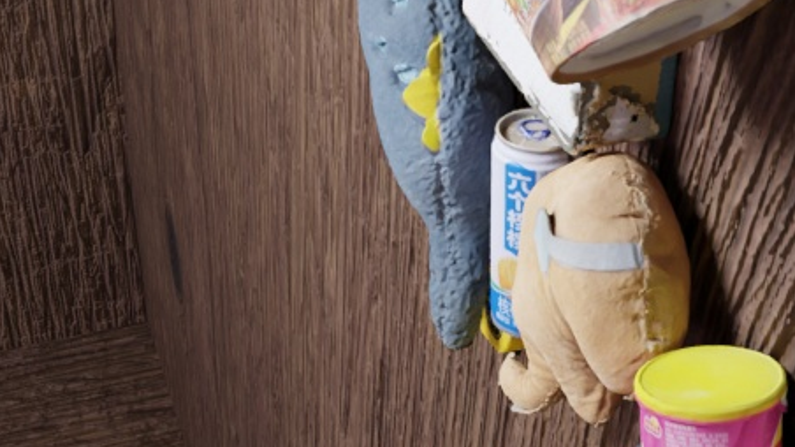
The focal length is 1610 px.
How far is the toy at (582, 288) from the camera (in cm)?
88.7
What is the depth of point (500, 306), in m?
1.071
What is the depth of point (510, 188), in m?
0.942
